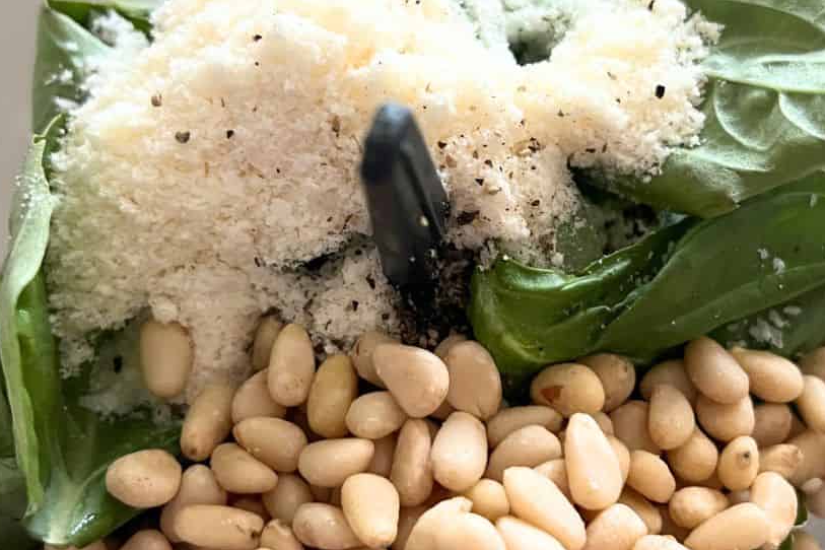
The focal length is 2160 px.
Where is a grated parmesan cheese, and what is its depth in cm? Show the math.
Location: (303, 104)
Opposite edges: (53, 231), (678, 3)
Apparent span = √((678 - 53)² + (231 - 3)²) = 665 px
True span ≈ 8.4 cm
Depth = focal length · true span / apparent span = 2160 · 8.4 / 665 = 27.3 cm
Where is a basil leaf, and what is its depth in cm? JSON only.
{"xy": [677, 279], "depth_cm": 27.5}
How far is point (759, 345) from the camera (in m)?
0.287
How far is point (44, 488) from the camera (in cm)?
27.0
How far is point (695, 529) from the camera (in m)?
0.271
